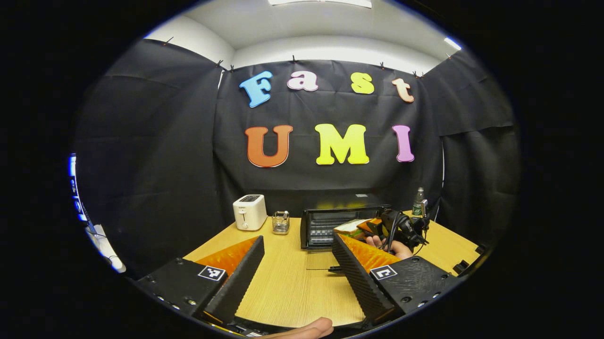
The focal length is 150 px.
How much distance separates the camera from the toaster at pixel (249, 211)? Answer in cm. 60.3
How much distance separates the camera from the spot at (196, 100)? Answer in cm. 63.4
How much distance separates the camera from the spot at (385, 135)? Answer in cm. 84.2
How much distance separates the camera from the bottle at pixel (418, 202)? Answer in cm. 53.6
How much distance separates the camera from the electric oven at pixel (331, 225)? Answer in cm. 59.7
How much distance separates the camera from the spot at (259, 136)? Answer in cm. 88.1
